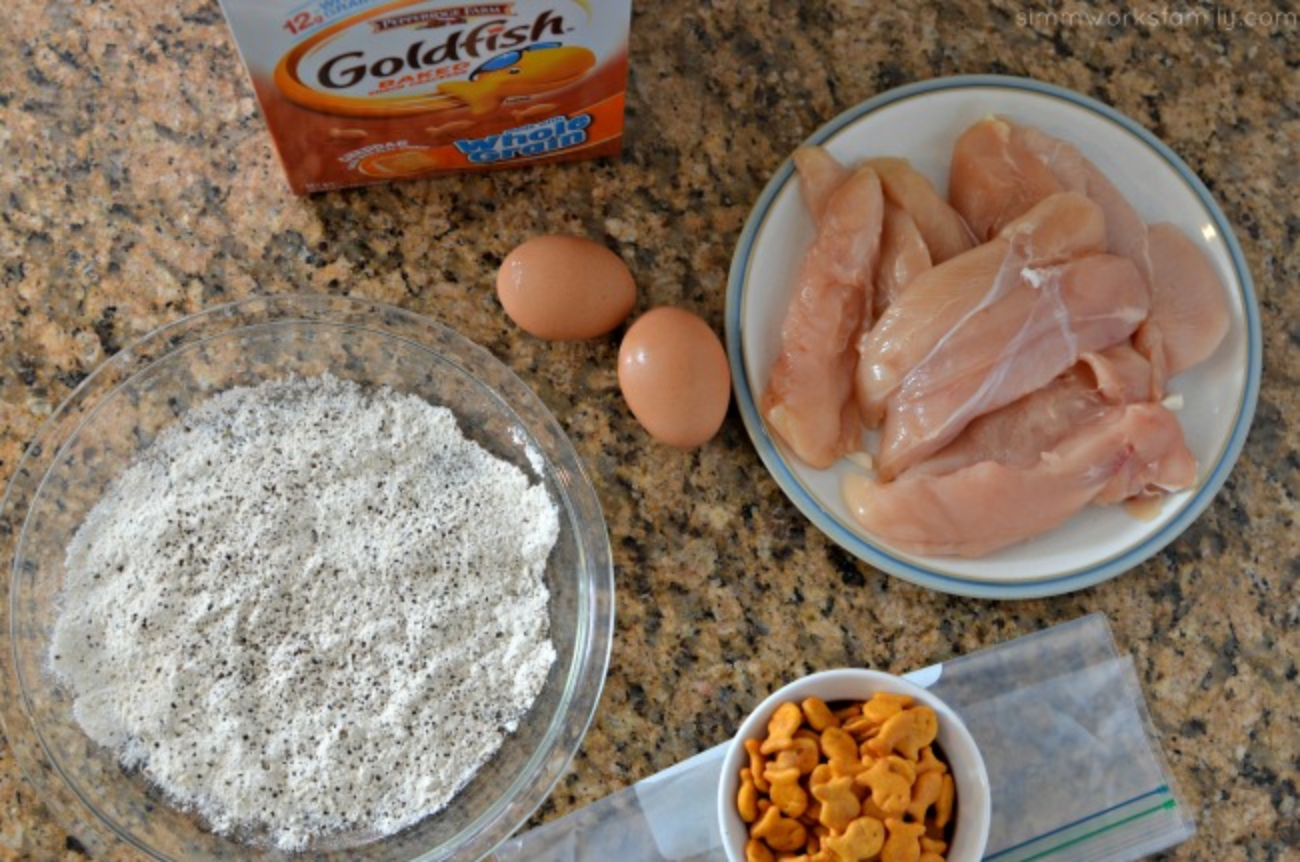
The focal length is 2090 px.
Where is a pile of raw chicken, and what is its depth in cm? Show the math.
Position in the image: (989, 343)
Edge pixels: (785, 335), (1217, 347)
Size in pixels = sqrt((1217 - 785)**2 + (347 - 335)**2) = 432 px
Physical size ~ 17.4 cm
Depth = focal length * physical size / size in pixels = 2090 * 17.4 / 432 = 84.2 cm
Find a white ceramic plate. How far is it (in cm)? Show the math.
Position in the image: (931, 153)
Edge pixels: (819, 133), (1187, 525)
Size in pixels = sqrt((1187 - 819)**2 + (525 - 133)**2) = 538 px
Physical size ~ 22.0 cm
Depth = focal length * physical size / size in pixels = 2090 * 22.0 / 538 = 85.5 cm
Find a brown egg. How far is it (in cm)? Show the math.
Position in the image: (675, 377)
Edge pixels: (655, 309), (697, 445)
Size in pixels = sqrt((697 - 655)**2 + (445 - 309)**2) = 142 px
Physical size ~ 5.5 cm
Depth = focal length * physical size / size in pixels = 2090 * 5.5 / 142 = 81.0 cm
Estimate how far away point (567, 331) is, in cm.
82.9
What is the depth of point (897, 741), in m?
0.765
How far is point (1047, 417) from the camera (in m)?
0.847
